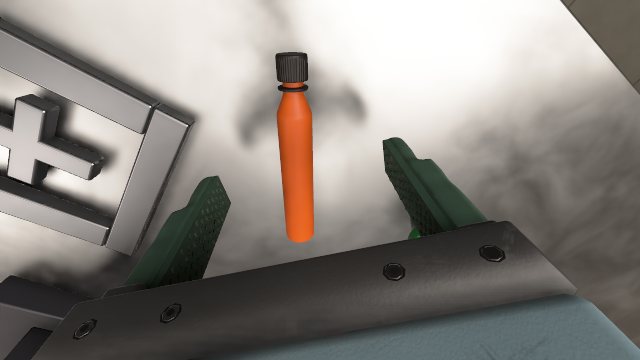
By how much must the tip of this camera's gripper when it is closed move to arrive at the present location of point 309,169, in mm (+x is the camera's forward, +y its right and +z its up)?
(27, 3, 3)

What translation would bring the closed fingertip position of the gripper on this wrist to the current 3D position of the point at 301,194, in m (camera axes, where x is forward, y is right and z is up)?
(0.032, -0.003, -0.014)

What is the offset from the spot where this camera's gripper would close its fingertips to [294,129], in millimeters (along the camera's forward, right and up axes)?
(8, -6, 26)

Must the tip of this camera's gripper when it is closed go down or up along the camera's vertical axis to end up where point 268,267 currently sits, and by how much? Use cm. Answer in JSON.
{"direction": "down", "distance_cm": 2.5}

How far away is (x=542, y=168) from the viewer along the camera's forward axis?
211 mm

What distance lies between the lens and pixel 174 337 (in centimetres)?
5.6

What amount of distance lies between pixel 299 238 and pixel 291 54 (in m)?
0.126

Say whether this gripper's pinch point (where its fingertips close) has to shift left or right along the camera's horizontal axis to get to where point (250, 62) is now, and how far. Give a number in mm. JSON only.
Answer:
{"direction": "left", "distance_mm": 32}

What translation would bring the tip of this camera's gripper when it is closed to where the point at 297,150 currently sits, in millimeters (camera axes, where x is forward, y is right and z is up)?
(15, -4, 14)

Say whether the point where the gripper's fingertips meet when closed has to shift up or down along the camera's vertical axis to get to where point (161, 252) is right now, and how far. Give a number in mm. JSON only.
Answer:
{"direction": "down", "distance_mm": 31}

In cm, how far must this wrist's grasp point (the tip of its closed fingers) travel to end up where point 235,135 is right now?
6.3

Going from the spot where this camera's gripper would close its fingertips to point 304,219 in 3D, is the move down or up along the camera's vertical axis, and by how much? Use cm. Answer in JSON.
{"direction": "down", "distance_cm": 3.3}

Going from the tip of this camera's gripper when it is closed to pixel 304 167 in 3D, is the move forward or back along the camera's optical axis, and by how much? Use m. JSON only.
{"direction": "forward", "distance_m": 0.023}

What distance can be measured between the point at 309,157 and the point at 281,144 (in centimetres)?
2.0

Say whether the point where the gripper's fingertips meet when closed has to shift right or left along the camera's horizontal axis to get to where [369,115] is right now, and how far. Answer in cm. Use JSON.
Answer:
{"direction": "right", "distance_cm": 4.3}

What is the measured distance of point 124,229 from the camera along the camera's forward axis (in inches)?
8.00

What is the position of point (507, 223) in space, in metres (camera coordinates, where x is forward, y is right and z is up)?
(0.063, 0.043, -0.010)

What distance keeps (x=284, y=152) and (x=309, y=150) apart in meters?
0.016

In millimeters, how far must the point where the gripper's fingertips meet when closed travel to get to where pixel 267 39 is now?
79

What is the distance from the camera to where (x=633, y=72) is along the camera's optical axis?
43.29 inches
